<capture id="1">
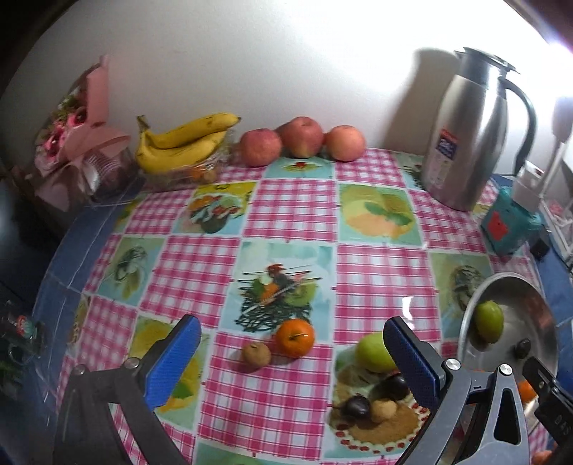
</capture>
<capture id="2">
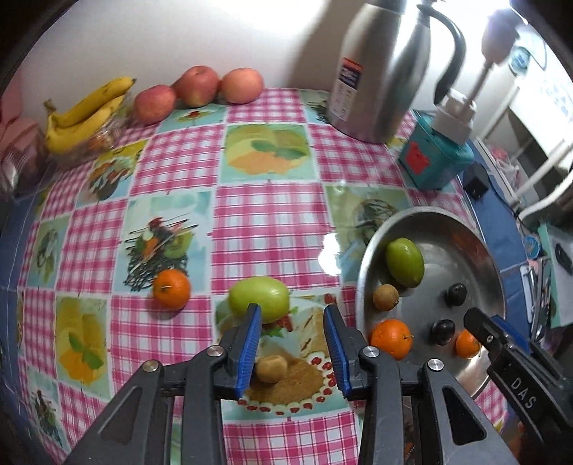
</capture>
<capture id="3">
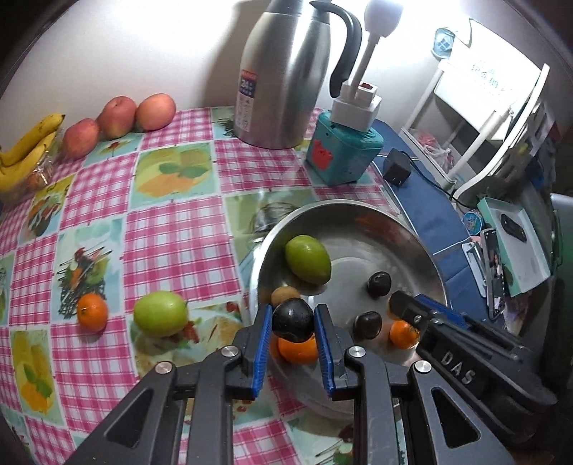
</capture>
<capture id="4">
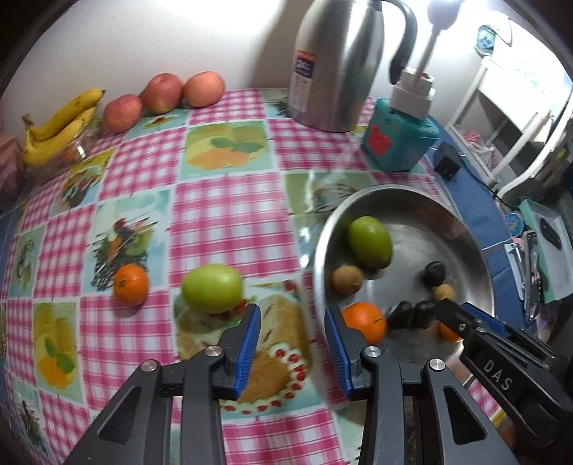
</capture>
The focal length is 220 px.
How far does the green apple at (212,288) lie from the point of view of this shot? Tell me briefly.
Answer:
Somewhere near 14.9 cm.
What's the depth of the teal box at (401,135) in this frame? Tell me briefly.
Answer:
21.5 cm, roughly.
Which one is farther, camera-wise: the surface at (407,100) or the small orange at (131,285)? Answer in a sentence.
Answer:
The farther one is the surface at (407,100).
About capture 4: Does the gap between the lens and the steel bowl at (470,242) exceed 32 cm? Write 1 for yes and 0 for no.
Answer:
0
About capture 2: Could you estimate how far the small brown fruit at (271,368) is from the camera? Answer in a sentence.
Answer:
The small brown fruit at (271,368) sits about 15.7 cm away.
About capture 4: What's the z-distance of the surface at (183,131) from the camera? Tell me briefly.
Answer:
Estimated at 26.3 cm.
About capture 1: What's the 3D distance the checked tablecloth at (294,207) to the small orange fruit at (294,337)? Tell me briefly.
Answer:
roughly 18.6 cm
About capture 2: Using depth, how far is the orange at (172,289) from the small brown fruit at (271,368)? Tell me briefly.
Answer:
10.5 cm
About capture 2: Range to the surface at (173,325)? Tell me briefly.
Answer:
Close to 17.9 cm.
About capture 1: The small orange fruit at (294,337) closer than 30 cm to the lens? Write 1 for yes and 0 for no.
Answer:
1
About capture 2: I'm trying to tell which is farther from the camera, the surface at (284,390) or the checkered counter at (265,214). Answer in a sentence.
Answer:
The checkered counter at (265,214) is the farther one.
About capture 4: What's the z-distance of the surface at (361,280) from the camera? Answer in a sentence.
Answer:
That's 18.2 cm.
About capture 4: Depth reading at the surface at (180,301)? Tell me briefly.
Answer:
Somewhere near 17.5 cm.
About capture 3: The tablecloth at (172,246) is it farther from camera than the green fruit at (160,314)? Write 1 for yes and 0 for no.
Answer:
1
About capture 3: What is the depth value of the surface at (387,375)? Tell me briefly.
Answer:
Around 6.4 cm.
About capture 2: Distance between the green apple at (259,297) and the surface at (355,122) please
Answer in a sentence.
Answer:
That's roughly 27.5 cm.
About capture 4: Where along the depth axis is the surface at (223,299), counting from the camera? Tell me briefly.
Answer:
15.1 cm from the camera.
